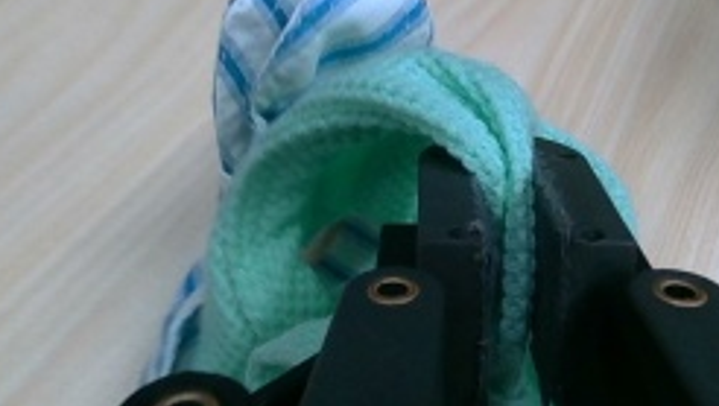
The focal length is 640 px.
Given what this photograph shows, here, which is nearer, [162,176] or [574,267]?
[574,267]

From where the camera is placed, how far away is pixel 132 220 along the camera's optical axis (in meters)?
0.20

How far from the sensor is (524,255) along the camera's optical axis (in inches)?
3.57

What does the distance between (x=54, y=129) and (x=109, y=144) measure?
0.061 feet

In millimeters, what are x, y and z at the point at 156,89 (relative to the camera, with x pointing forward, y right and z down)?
(219, -67, -38)

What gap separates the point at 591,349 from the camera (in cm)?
7.6

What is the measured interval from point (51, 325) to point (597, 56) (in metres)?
0.20

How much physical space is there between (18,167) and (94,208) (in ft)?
0.09

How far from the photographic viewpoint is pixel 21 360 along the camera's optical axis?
17.7 cm

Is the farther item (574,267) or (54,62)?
(54,62)

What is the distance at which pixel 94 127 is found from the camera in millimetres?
212

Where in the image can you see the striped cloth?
[311,7]

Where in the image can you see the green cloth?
(407,138)

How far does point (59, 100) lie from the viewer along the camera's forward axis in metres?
0.22

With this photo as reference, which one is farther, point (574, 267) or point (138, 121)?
point (138, 121)

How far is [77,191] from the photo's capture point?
0.658 feet

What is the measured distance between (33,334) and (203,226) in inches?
1.96

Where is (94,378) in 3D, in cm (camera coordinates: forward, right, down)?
(17.5, -6.6, 4.4)

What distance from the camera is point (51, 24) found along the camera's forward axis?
0.23m
